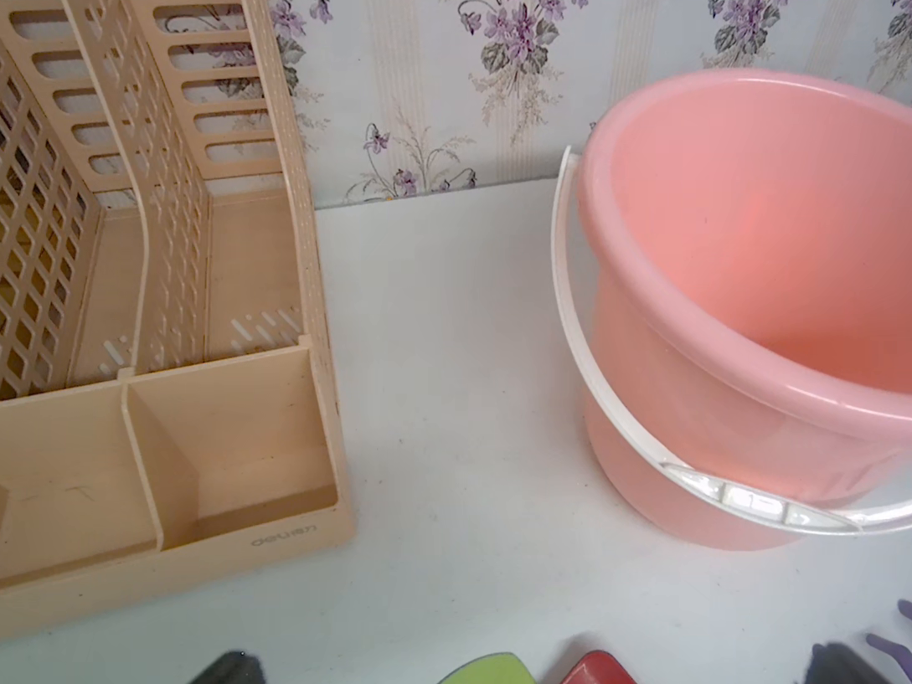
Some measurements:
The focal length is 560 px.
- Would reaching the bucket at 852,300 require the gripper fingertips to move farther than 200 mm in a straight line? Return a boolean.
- true
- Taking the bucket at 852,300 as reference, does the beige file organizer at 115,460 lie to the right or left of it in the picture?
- left
